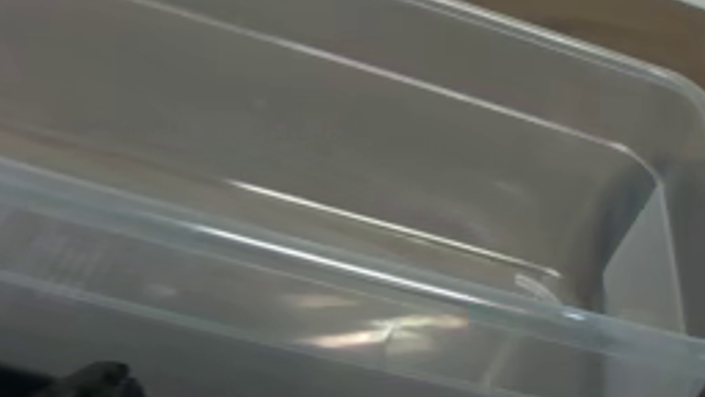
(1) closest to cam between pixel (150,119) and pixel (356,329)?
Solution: Pixel (356,329).
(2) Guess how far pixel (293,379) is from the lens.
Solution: 22.7 centimetres.
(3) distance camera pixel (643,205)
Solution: 30.3 centimetres.
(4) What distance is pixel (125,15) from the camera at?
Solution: 32.0 centimetres.
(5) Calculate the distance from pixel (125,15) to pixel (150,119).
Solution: 4.1 centimetres.
